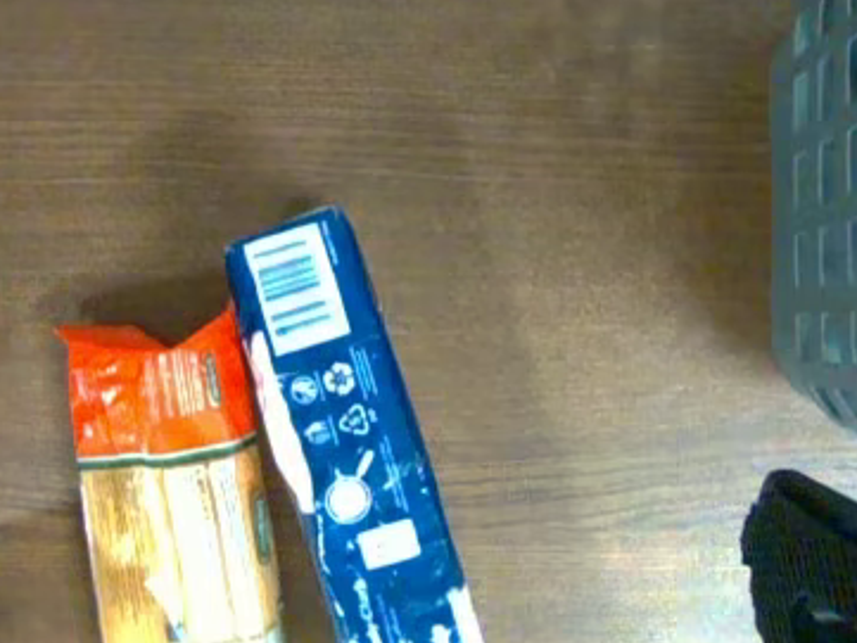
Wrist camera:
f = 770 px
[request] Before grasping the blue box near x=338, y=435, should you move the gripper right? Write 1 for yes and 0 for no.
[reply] 0
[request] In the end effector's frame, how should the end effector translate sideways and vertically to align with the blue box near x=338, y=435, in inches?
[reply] Left: 0.5 inches; down: 4.9 inches.
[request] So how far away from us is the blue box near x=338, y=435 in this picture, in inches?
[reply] 11.8 inches.
